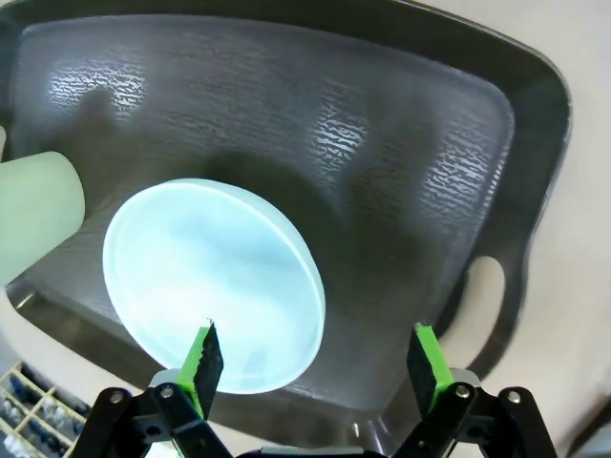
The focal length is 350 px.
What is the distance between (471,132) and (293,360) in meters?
0.139

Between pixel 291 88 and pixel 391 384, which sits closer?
pixel 291 88

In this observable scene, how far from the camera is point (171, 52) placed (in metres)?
0.160

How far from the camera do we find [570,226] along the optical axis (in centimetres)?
15.7

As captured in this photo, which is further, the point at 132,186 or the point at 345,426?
the point at 345,426

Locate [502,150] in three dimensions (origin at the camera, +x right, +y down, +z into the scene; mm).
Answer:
(97, -43, 150)

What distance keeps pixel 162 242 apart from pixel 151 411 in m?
0.084

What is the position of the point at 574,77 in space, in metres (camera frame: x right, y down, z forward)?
(0.138, -0.082, 0.127)

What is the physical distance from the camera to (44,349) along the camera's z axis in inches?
12.68

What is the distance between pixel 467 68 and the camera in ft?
0.447

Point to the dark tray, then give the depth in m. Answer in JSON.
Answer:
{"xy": [382, 143], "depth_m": 0.161}

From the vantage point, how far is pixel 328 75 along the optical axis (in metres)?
0.153

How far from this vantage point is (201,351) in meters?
0.116

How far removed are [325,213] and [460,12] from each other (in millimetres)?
125

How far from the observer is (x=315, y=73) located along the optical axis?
154 millimetres

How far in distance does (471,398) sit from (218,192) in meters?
0.114

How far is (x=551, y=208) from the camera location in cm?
15.7

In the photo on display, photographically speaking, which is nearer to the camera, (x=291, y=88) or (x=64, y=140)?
(x=291, y=88)
